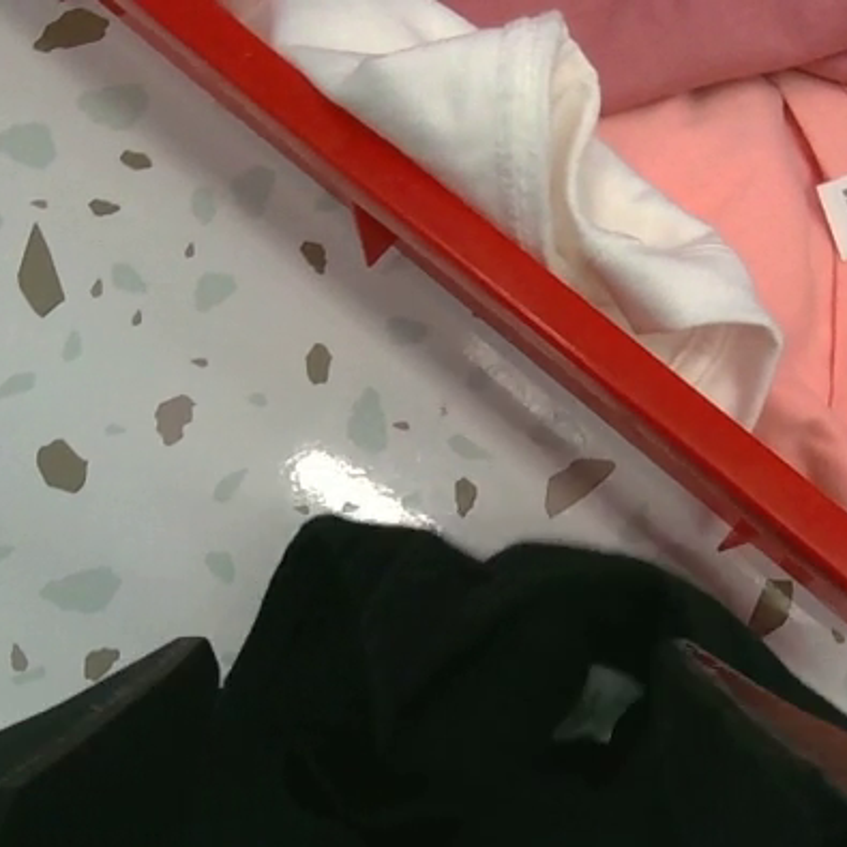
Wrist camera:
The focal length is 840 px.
Along the gripper's pointing direction, would the cloth at (494, 108) lie beyond a 5 centimeters advance?
Yes.
Exercise: find the lateral displacement from the fingertips to the cloth at (494, 108).
Right: 1.3 centimeters.
